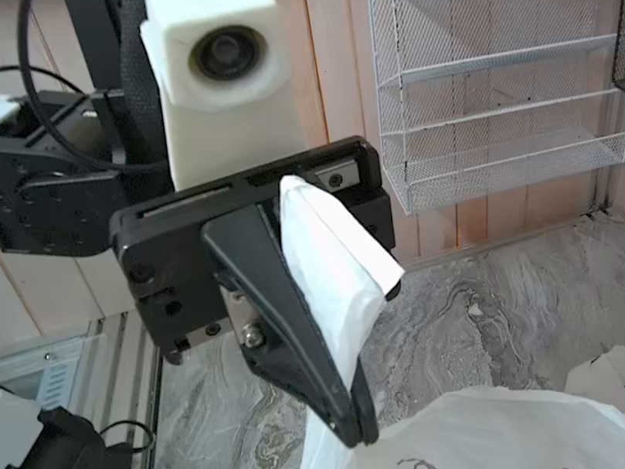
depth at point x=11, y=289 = 75 cm.
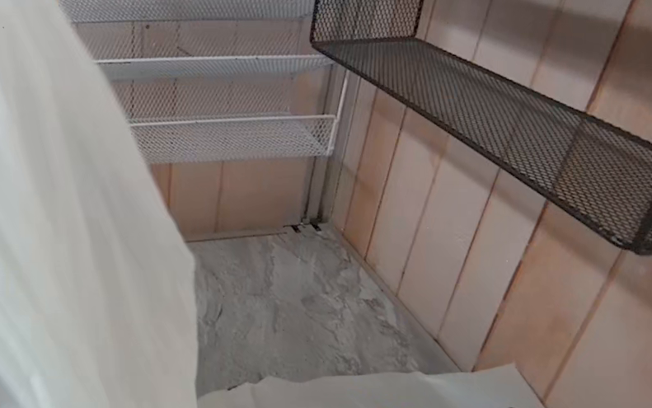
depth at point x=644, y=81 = 48 cm.
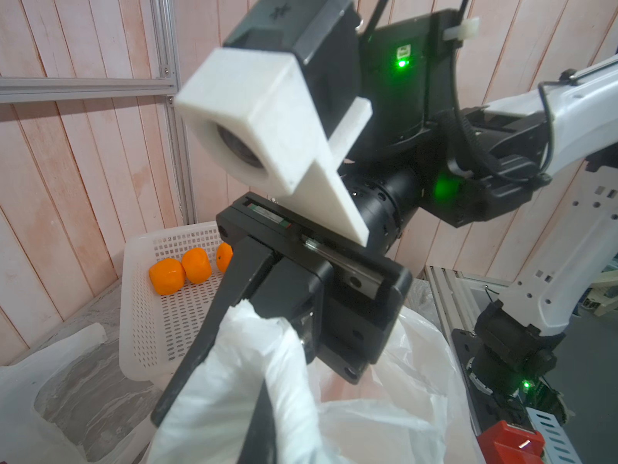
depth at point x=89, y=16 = 45 cm.
